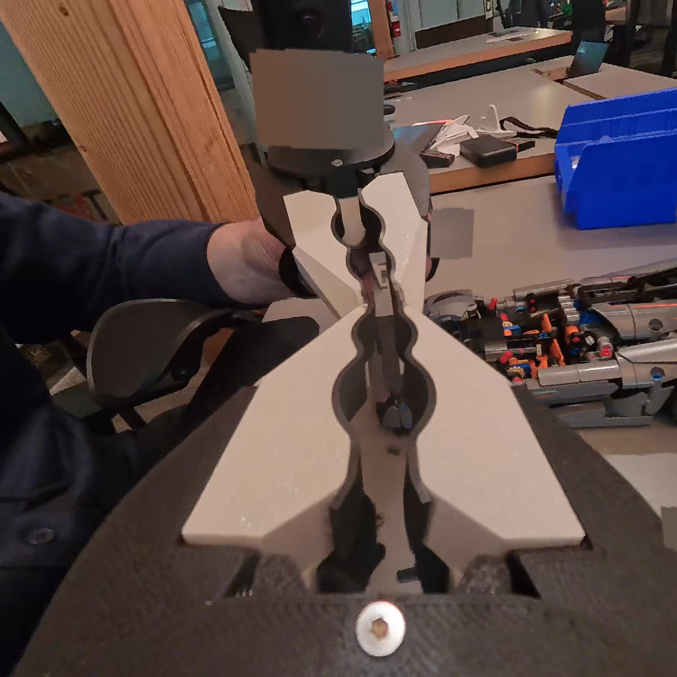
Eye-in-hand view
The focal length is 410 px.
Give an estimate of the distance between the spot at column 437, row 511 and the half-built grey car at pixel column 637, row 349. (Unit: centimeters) roughly 24.3cm
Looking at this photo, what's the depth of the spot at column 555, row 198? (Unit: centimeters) Estimated at 56.9cm.
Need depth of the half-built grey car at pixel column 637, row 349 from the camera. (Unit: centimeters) That's 23.7cm.
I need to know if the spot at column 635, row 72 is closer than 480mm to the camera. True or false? false
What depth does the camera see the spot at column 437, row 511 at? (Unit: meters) Somewhere near 0.067m.
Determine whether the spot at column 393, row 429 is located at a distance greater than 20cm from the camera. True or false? true
